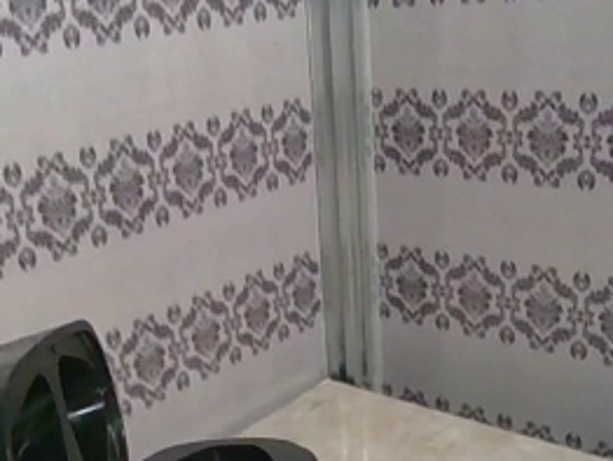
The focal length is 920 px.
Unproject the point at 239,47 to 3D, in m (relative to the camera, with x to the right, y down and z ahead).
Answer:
(-0.052, -0.139, 0.718)

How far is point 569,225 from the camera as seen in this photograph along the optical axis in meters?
0.70

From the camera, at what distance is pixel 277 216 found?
30.44 inches

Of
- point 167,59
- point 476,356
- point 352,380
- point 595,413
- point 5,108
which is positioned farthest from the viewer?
point 352,380

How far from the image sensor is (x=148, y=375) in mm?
681

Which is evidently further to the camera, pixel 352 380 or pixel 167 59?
pixel 352 380

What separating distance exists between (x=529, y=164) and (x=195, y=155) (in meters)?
0.25

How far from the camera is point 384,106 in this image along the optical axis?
2.564ft

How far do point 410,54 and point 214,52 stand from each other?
0.527 feet

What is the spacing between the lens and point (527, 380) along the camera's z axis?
756mm

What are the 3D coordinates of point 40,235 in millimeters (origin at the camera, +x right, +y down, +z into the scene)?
(-174, 3, 595)

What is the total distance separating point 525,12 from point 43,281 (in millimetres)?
388

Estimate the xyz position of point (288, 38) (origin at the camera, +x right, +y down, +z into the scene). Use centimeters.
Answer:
(-1.5, -15.4, 76.0)

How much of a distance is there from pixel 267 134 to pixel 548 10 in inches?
9.00

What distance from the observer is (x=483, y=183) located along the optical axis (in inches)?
29.12

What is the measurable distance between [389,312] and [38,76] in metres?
0.39

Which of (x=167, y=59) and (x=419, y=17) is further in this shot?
(x=419, y=17)

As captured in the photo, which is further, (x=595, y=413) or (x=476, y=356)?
(x=476, y=356)

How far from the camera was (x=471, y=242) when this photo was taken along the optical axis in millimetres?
758

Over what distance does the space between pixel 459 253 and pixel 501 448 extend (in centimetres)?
17.0

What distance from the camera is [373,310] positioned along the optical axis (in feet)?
2.73

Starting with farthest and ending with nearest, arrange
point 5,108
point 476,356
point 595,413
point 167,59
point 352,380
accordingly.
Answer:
point 352,380
point 476,356
point 595,413
point 167,59
point 5,108

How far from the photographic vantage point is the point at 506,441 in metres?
0.68
